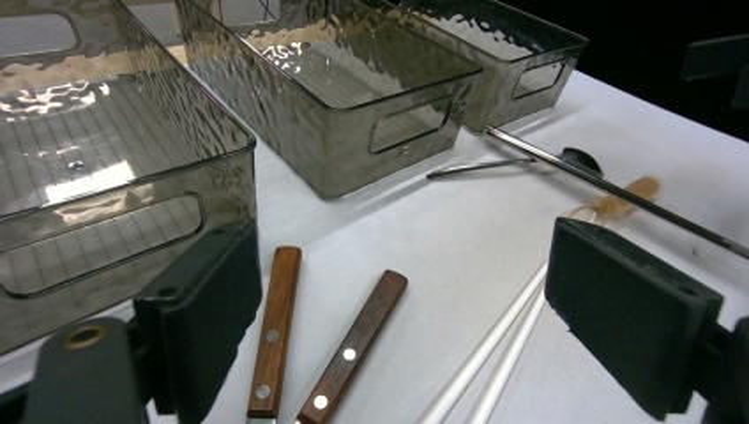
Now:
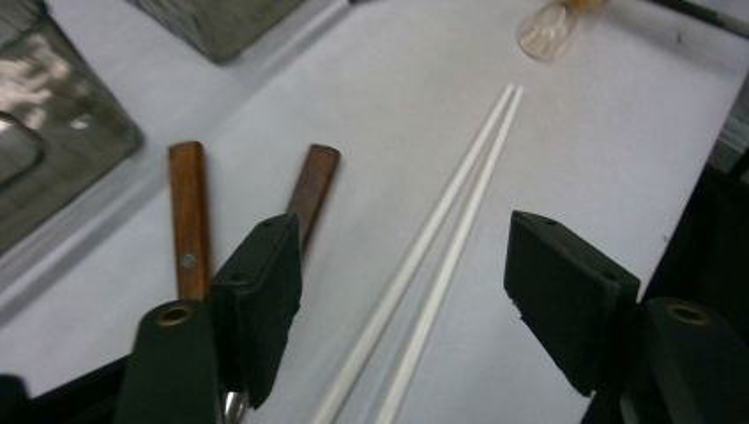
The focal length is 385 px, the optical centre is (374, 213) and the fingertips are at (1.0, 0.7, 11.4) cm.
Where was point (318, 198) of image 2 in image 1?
[386, 312]
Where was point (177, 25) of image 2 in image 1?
[304, 169]
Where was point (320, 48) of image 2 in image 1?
[401, 204]
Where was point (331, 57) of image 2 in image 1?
[408, 212]
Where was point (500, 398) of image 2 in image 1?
out of view
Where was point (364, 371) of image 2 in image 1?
out of view
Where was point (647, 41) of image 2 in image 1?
[667, 249]
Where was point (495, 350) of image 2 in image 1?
out of view
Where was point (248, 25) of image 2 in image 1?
[353, 178]
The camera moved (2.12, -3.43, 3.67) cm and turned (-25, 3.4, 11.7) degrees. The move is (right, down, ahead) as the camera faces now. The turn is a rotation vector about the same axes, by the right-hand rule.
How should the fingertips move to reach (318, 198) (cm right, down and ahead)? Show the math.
Match in image 1: (386, 312)
Lens distortion: small
With the camera's turn undone = (386, 312) rotated by (25, -3.4, -11.7) degrees = (365, 140)
Parallax in y = 140 − 198 = -58 px
Pixels from centre = 140 − 213 = -73 px
Depth = (focal length × move down − pixels from centre × move ahead) ÷ parallax = (385 × (-3.43) − (-73) × 3.67) ÷ (-58) = (-1320.55 − (-267.91)) ÷ (-58) = -1052.64 ÷ (-58) = 18.1 cm
Right of the camera = (x − centre x) × depth ÷ focal length = (318 − 374) × 18.1 ÷ 385 = -2.6 cm
Down from the camera = (y − centre y) × depth ÷ focal length = (198 − 213) × 18.1 ÷ 385 = -0.7 cm
Offset = (right, down, depth) − fingertips = (-2.6, -0.7, 18.1) − (1.0, 0.7, 11.4) = (-3.6, -1.4, 6.7) cm
Between the fingers? no
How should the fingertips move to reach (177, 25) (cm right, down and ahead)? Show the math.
Match in image 1: (304, 169)
Lens distortion: small
With the camera's turn undone = (304, 169) rotated by (25, -3.4, -11.7) degrees = (239, -2)
Parallax in x = 239 − 177 = 62 px
Pixels from centre = 239 − 374 = -135 px
Depth = (focal length × move right − pixels from centre × move ahead) ÷ parallax = (385 × 2.12 − (-135) × 3.67) ÷ 62 = (816.2 − (-495.45)) ÷ 62 = 1311.65 ÷ 62 = 21.2 cm
Right of the camera = (x − centre x) × depth ÷ focal length = (177 − 374) × 21.2 ÷ 385 = -10.8 cm
Down from the camera = (y − centre y) × depth ÷ focal length = (25 − 213) × 21.2 ÷ 385 = -10.4 cm
Offset = (right, down, depth) − fingertips = (-10.8, -10.4, 21.2) − (1.0, 0.7, 11.4) = (-11.8, -11.1, 9.8) cm
Between the fingers? no
